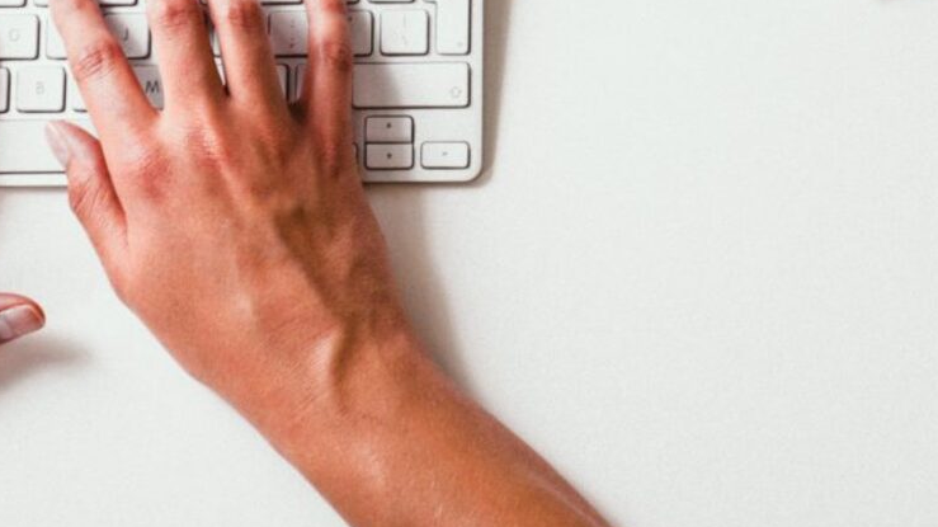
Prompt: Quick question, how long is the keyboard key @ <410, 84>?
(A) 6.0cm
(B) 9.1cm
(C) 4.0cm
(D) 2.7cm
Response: (C) 4.0cm

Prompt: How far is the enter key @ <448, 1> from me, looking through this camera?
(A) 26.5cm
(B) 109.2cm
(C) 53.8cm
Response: (C) 53.8cm

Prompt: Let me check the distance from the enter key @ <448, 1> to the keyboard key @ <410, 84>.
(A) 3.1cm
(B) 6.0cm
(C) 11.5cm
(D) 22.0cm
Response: (A) 3.1cm

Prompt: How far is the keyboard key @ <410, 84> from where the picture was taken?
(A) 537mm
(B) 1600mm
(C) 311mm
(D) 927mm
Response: (A) 537mm

